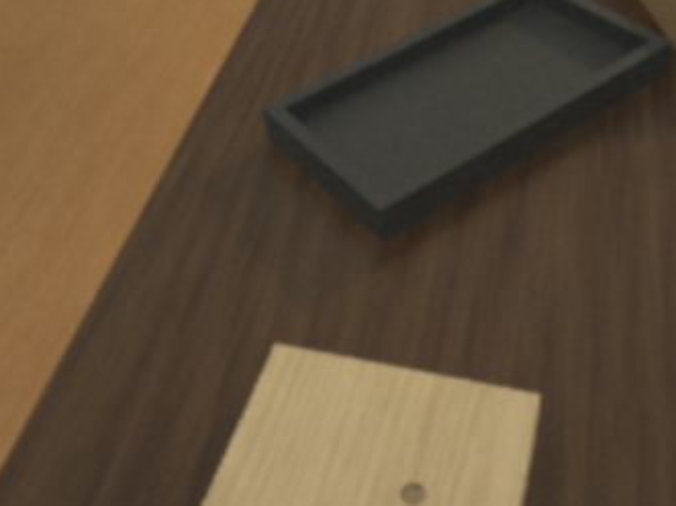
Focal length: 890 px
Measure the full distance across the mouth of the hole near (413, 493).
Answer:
6 mm
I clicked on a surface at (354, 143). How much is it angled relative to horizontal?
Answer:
0°
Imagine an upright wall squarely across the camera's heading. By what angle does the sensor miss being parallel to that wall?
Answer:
46°
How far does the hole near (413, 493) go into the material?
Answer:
3 mm
